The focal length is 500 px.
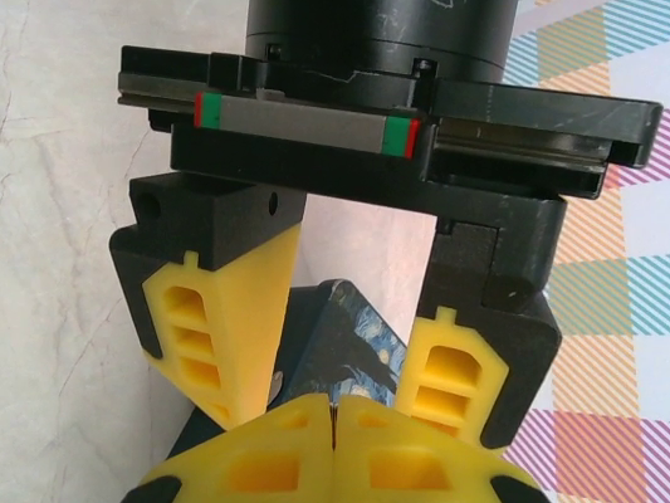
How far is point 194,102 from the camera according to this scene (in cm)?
9.6

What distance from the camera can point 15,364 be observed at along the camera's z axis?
238mm

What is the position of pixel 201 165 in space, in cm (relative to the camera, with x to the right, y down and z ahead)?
(-2.5, -1.6, 9.0)

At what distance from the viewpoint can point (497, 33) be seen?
9.0 cm

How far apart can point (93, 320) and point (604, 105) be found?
0.27m

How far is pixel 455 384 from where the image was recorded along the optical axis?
0.10 meters

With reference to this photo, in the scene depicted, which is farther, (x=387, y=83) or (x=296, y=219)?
(x=296, y=219)

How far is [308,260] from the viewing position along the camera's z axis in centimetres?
40.6

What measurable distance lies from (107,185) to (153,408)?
0.13 meters

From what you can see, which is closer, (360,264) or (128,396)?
(128,396)

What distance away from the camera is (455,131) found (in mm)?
82

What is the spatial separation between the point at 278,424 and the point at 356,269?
0.37 meters

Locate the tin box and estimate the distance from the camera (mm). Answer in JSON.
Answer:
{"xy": [351, 337], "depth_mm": 320}

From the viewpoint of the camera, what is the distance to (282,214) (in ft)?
0.44

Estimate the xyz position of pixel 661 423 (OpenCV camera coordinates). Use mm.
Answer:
(339, 178, 518)

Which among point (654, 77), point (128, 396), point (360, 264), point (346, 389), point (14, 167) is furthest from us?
point (654, 77)

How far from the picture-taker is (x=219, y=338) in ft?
0.38

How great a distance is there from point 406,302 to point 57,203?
0.34 meters
